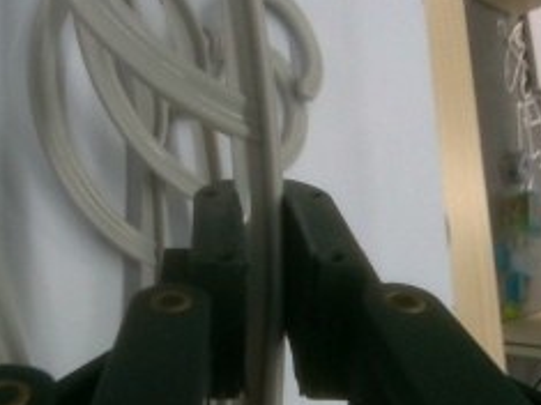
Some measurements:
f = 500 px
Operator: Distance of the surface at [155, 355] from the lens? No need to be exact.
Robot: 6 centimeters
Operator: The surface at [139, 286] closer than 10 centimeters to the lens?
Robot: No
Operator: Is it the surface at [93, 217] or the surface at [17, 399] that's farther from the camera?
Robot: The surface at [93, 217]
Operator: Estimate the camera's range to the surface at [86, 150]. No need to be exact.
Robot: 17 centimeters
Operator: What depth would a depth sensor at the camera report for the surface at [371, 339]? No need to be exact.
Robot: 7 centimeters
